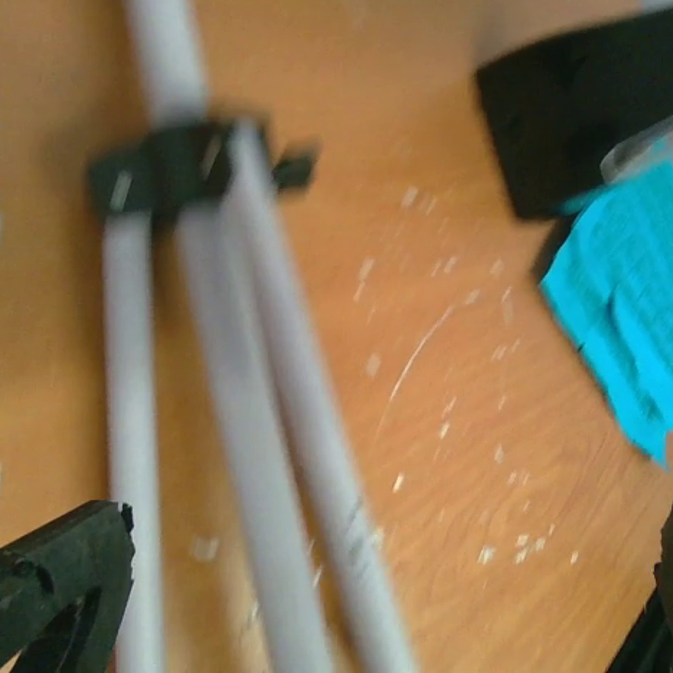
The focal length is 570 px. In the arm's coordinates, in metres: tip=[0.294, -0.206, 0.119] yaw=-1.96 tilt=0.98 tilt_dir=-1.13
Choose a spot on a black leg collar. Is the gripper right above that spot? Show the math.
Black leg collar: pixel (180, 162)
Spot straight below the gripper: (144, 502)
Gap right in the image ≈ -0.007 m, after correcting for the viewing angle (in raw pixels, the point is right of the landing spot)
Gap up in the image ≈ 0.100 m
Image right, in the arm's axes = (cos(yaw), sin(yaw)) = (cos(-1.96), sin(-1.96)) = (-0.379, -0.925)
Image up, in the arm's axes = (-sin(yaw), cos(yaw)) = (0.925, -0.379)
Move = gap right × image right + gap up × image up = -0.007 × (-0.379, -0.925) + 0.100 × (0.925, -0.379) = (0.095, -0.031) m
Target = tip + move = (0.294, -0.206) + (0.095, -0.031) = (0.389, -0.237) m
Distance to move = √(0.095² + (-0.031)²) = 0.100 m
Lined up (within 0.02 m)? 0.100 ≥ 0.02, so no
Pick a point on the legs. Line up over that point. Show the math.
Legs: pixel (267, 471)
Spot straight below the gripper: (144, 502)
Gap right in the image ≈ 0.028 m
Gap up in the image ≈ 0.009 m
Image right, in the arm's axes = (cos(yaw), sin(yaw)) = (cos(-1.96), sin(-1.96)) = (-0.379, -0.925)
Image up, in the arm's axes = (-sin(yaw), cos(yaw)) = (0.925, -0.379)
Move = gap right × image right + gap up × image up = 0.028 × (-0.379, -0.925) + 0.009 × (0.925, -0.379) = (-0.002, -0.029) m
Target = tip + move = (0.294, -0.206) + (-0.002, -0.029) = (0.292, -0.235) m
Distance to move = √((-0.002)² + (-0.029)²) = 0.029 m
Lined up before moving (within 0.02 m)? 0.029 ≥ 0.02, so no
